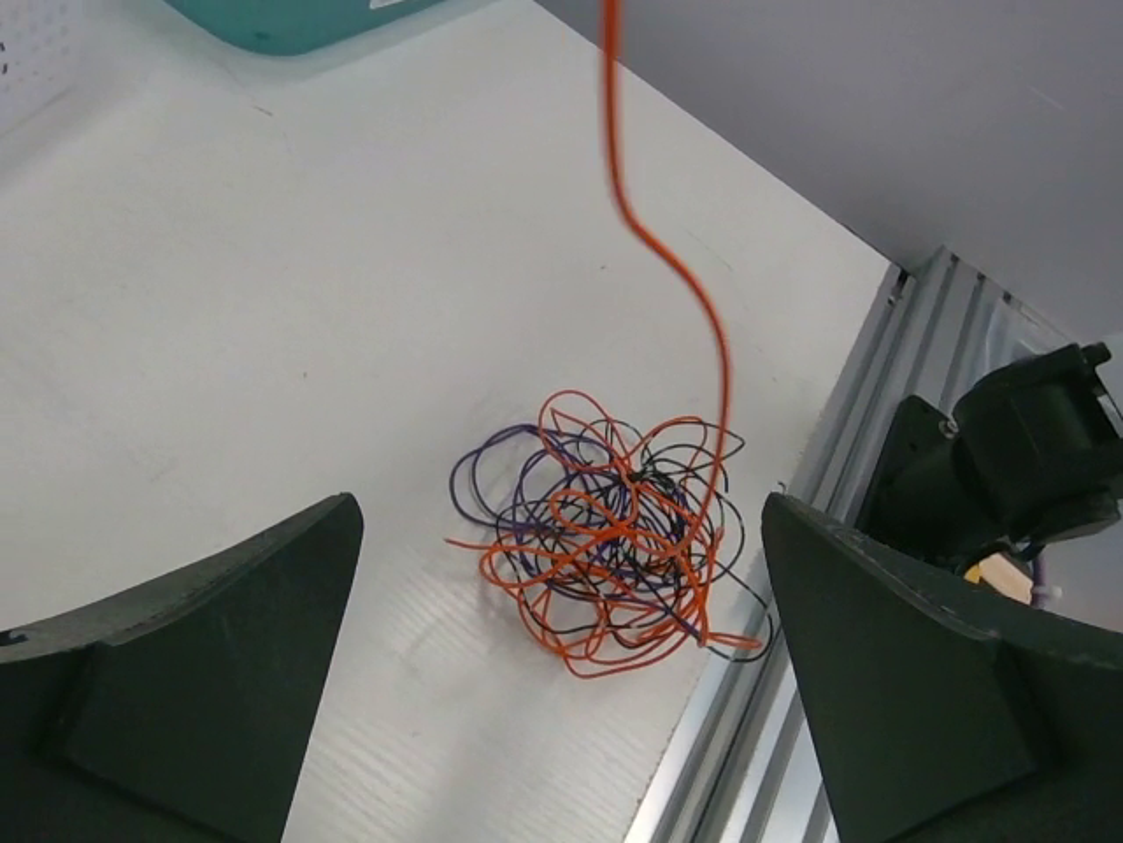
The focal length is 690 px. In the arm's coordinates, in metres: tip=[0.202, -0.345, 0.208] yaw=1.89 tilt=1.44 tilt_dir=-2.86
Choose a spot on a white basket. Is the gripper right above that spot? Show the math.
White basket: pixel (41, 30)
Where the gripper would land: (430, 686)
Gap right in the image ≈ -0.234 m
Gap up in the image ≈ 0.284 m
Image right, in the arm's axes = (cos(yaw), sin(yaw)) = (cos(1.89), sin(1.89)) = (-0.314, 0.949)
Image up, in the arm's axes = (-sin(yaw), cos(yaw)) = (-0.949, -0.314)
Move = gap right × image right + gap up × image up = -0.234 × (-0.314, 0.949) + 0.284 × (-0.949, -0.314) = (-0.196, -0.311) m
Target = tip + move = (0.202, -0.345) + (-0.196, -0.311) = (0.006, -0.656) m
Length of the move = √((-0.196)² + (-0.311)²) = 0.368 m
Lined up (within 0.02 m)? 0.368 ≥ 0.02, so no
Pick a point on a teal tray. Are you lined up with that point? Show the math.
Teal tray: pixel (274, 27)
Where the gripper would land: (430, 686)
Gap right in the image ≈ -0.148 m
Gap up in the image ≈ 0.387 m
Image right, in the arm's axes = (cos(yaw), sin(yaw)) = (cos(1.89), sin(1.89)) = (-0.314, 0.949)
Image up, in the arm's axes = (-sin(yaw), cos(yaw)) = (-0.949, -0.314)
Move = gap right × image right + gap up × image up = -0.148 × (-0.314, 0.949) + 0.387 × (-0.949, -0.314) = (-0.321, -0.262) m
Target = tip + move = (0.202, -0.345) + (-0.321, -0.262) = (-0.119, -0.607) m
Length of the move = √((-0.321)² + (-0.262)²) = 0.414 m
Lined up (within 0.02 m)? 0.414 ≥ 0.02, so no
